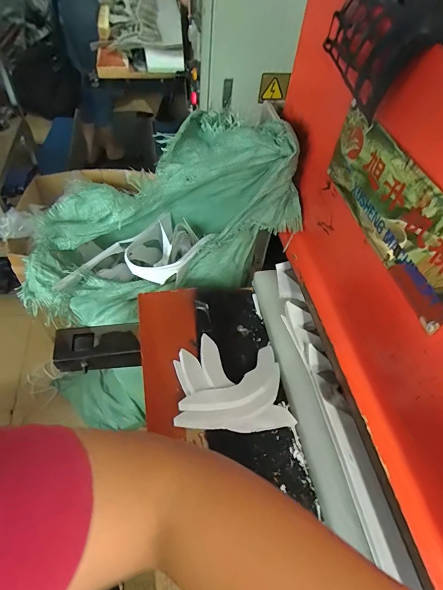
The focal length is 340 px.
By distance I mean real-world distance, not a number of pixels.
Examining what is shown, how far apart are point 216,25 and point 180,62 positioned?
0.566m

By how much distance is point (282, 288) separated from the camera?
24.74 inches

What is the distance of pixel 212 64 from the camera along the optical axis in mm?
872

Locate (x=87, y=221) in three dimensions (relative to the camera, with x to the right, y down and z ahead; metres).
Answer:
(-0.243, -0.134, 0.625)

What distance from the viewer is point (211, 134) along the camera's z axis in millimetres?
596

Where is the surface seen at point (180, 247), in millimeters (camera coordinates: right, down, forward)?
(-91, -106, 768)

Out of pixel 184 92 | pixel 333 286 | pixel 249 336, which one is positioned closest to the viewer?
pixel 333 286

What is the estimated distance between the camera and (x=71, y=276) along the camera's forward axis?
25.34 inches

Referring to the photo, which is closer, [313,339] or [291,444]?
[291,444]

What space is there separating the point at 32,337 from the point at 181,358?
154.5cm

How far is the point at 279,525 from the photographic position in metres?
0.225

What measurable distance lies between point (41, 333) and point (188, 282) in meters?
1.407

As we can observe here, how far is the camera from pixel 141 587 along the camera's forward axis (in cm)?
102.7

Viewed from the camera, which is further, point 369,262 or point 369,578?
point 369,262

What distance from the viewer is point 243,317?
2.086 feet

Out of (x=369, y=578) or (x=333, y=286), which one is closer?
(x=369, y=578)

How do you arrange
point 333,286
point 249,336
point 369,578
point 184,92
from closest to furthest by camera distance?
1. point 369,578
2. point 333,286
3. point 249,336
4. point 184,92

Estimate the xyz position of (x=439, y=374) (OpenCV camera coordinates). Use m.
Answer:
(0.211, 0.077, 0.333)

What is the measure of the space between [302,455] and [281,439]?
3.6 cm

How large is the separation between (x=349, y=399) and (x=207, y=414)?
7.50 inches

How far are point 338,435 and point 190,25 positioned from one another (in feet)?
3.264

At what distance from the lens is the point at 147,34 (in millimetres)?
1321

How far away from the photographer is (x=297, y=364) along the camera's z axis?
0.554 m
